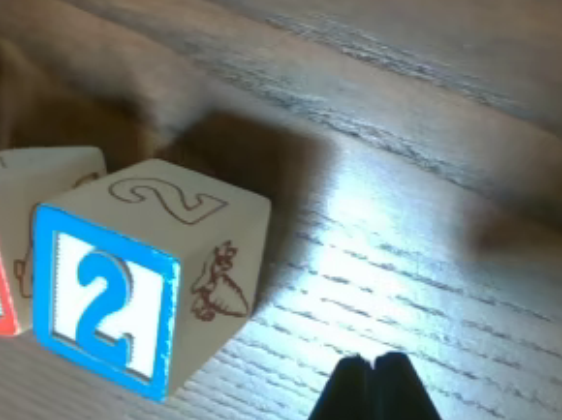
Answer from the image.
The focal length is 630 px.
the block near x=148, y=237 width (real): 4.1 cm
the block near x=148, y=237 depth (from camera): 10.0 cm
